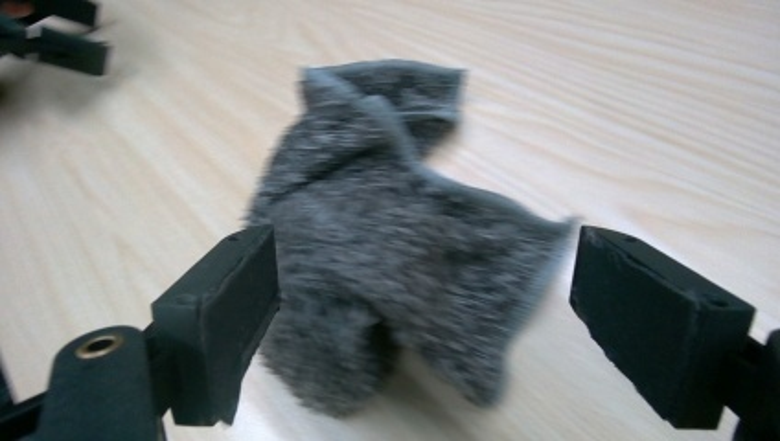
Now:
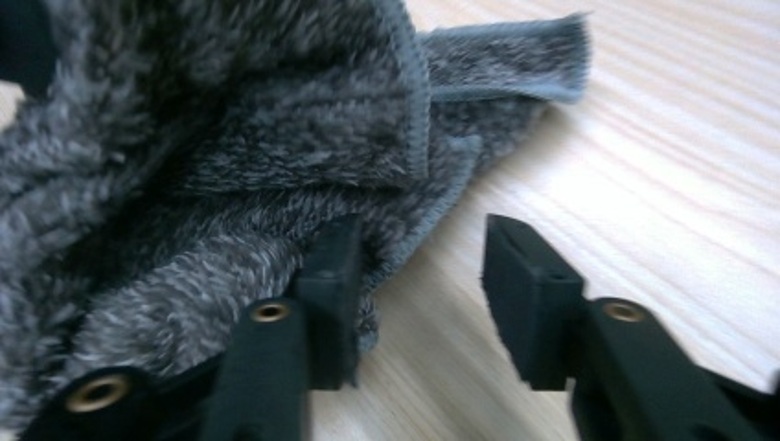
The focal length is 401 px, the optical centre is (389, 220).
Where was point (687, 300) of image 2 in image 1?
[479, 158]
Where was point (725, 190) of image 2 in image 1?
[505, 108]
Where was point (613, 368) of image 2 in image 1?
on the gripper
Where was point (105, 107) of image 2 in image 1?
moved
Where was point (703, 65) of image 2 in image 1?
[501, 51]
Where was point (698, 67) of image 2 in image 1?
[498, 52]
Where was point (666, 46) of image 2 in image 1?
[483, 43]
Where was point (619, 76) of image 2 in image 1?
[455, 59]
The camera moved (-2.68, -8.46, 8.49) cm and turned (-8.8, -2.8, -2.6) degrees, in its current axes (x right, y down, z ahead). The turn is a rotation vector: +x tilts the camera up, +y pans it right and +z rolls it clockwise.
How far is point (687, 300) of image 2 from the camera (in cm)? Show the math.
In image 1: (479, 158)
Lens distortion: small
With the camera's turn undone = (479, 158) rotated by (8.8, 2.8, 2.6) degrees = (508, 97)
Disparity in y = 97 - 300 = -203 px
Pixels from centre = 97 - 220 = -123 px
Depth = (focal length * move down - pixels from centre * move ahead) / disparity = (401 * (-8.46) - (-123) * 8.49) / (-203) = (-3392.46 - (-1044.27)) / (-203) = -2348.19 / (-203) = 11.6 cm
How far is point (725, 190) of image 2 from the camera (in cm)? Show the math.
In image 1: (505, 108)
Lens distortion: small
With the camera's turn undone = (505, 108) rotated by (8.8, 2.8, 2.6) degrees = (541, 42)
Disparity in x = 541 - 725 = -184 px
Pixels from centre = 541 - 389 = 152 px
Depth = (focal length * move right - pixels from centre * move ahead) / disparity = (401 * (-2.68) - 152 * 8.49) / (-184) = (-1074.68 - 1290.48) / (-184) = -2365.16 / (-184) = 12.9 cm
